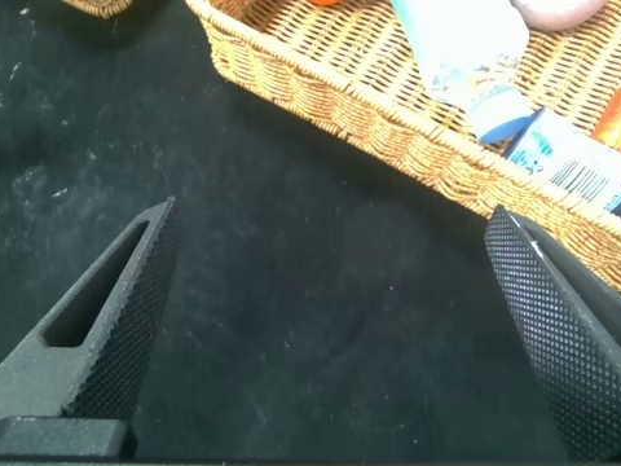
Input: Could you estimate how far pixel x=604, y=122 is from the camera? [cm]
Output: 27.1 centimeters.
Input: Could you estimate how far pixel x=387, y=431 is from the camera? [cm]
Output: 25.0 centimeters.
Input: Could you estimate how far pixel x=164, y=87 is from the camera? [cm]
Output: 32.6 centimeters.
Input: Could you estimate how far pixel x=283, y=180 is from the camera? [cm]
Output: 29.9 centimeters.
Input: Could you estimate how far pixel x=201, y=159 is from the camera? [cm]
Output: 30.7 centimeters.
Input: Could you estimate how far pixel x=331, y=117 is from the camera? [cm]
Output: 28.6 centimeters.
